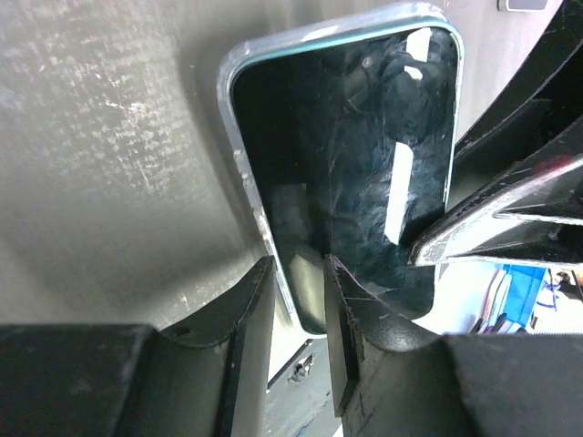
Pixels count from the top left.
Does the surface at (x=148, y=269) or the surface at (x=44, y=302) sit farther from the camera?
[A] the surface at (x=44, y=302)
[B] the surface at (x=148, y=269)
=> [B]
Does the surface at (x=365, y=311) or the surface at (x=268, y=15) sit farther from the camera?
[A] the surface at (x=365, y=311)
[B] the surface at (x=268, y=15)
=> [B]
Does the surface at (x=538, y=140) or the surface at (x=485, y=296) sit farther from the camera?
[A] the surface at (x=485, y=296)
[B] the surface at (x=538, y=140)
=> [A]
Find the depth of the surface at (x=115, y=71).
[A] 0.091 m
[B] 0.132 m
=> [A]
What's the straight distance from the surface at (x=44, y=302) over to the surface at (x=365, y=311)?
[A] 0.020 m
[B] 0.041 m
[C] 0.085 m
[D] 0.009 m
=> [C]
